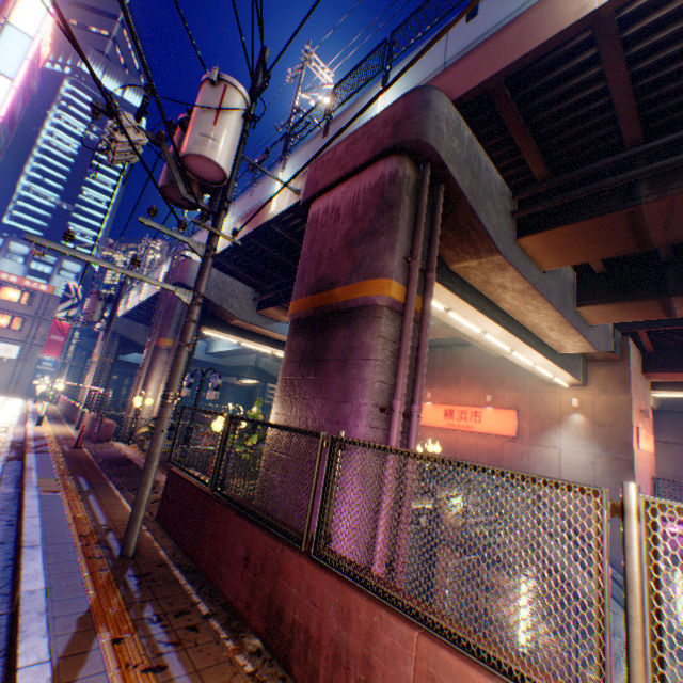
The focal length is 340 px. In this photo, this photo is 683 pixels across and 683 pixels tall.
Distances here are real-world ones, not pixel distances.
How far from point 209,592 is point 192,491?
1786 millimetres

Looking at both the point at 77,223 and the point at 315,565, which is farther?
the point at 77,223

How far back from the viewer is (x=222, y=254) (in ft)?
53.6

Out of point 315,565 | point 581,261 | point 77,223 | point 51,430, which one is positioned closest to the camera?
point 315,565

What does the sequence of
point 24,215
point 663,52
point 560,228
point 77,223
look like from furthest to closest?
point 77,223 → point 24,215 → point 560,228 → point 663,52

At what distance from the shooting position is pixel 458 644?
2.25 m

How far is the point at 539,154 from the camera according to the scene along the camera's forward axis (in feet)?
27.3

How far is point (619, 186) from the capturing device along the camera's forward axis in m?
7.60

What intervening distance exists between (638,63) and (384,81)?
18.5ft

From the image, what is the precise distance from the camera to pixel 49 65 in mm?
63406

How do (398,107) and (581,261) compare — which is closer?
(398,107)

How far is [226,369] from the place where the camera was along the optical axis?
138 ft

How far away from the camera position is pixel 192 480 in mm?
6074

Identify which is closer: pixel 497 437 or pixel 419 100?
pixel 419 100

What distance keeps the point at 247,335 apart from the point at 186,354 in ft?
48.9

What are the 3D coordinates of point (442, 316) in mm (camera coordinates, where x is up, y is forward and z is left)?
(834, 11359, -3355)

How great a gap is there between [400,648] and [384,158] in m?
7.70

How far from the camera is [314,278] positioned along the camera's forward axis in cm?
791

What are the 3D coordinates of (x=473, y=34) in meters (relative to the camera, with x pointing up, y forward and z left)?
(6.55, 7.29, -2.81)

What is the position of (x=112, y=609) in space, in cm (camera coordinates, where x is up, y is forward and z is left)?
(-299, 381, 255)

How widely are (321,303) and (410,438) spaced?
3.31 meters

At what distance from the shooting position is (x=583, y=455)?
17.3 meters

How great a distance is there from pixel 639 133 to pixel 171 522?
1194 centimetres
